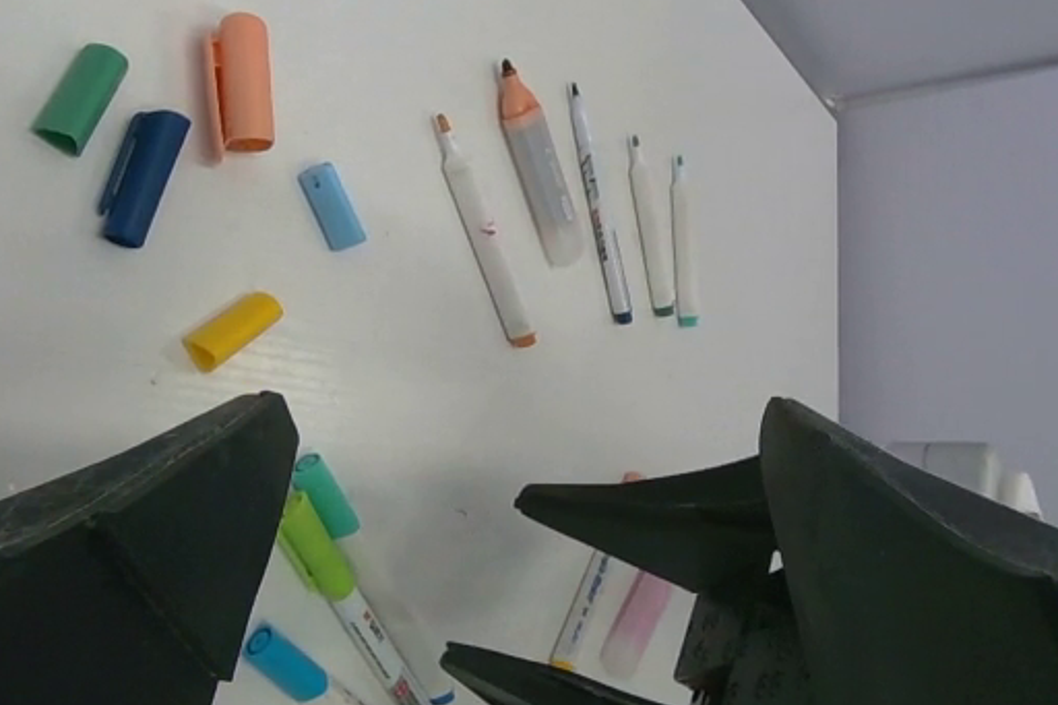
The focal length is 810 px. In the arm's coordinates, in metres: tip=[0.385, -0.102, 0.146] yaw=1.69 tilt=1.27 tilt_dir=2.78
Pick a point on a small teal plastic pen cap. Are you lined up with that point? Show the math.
Small teal plastic pen cap: pixel (271, 650)
Spot straight below the gripper: (126, 410)
Gap right in the picture: about 0.049 m
Gap up in the picture: about -0.075 m
Picture right, in the arm's axes = (cos(yaw), sin(yaw)) = (cos(1.69), sin(1.69)) = (-0.119, 0.993)
Picture up, in the arm's axes = (-sin(yaw), cos(yaw)) = (-0.993, -0.119)
Move = gap right * picture right + gap up * picture up = 0.049 * (-0.119, 0.993) + (-0.075) * (-0.993, -0.119) = (0.069, 0.058) m
New position = tip + move = (0.385, -0.102) + (0.069, 0.058) = (0.454, -0.044) m
Distance to move = sqrt(0.069^2 + 0.058^2) = 0.090 m
Lined up (within 0.02 m)? 0.090 >= 0.02, so no
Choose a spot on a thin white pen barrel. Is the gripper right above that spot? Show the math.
Thin white pen barrel: pixel (422, 650)
Spot straight below the gripper: (126, 410)
Gap right in the picture: about 0.128 m
Gap up in the picture: about -0.094 m
Picture right, in the arm's axes = (cos(yaw), sin(yaw)) = (cos(1.69), sin(1.69)) = (-0.119, 0.993)
Picture up, in the arm's axes = (-sin(yaw), cos(yaw)) = (-0.993, -0.119)
Move = gap right * picture right + gap up * picture up = 0.128 * (-0.119, 0.993) + (-0.094) * (-0.993, -0.119) = (0.078, 0.138) m
New position = tip + move = (0.385, -0.102) + (0.078, 0.138) = (0.463, 0.036) m
Distance to move = sqrt(0.078^2 + 0.138^2) = 0.159 m
Lined up (within 0.02 m)? 0.159 >= 0.02, so no
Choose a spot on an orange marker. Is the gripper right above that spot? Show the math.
Orange marker: pixel (527, 133)
Spot straight below the gripper: (126, 410)
Gap right in the picture: about 0.174 m
Gap up in the picture: about 0.132 m
Picture right, in the arm's axes = (cos(yaw), sin(yaw)) = (cos(1.69), sin(1.69)) = (-0.119, 0.993)
Picture up, in the arm's axes = (-sin(yaw), cos(yaw)) = (-0.993, -0.119)
Move = gap right * picture right + gap up * picture up = 0.174 * (-0.119, 0.993) + 0.132 * (-0.993, -0.119) = (-0.152, 0.157) m
New position = tip + move = (0.385, -0.102) + (-0.152, 0.157) = (0.233, 0.055) m
Distance to move = sqrt((-0.152)^2 + 0.157^2) = 0.219 m
Lined up (within 0.02 m)? 0.219 >= 0.02, so no
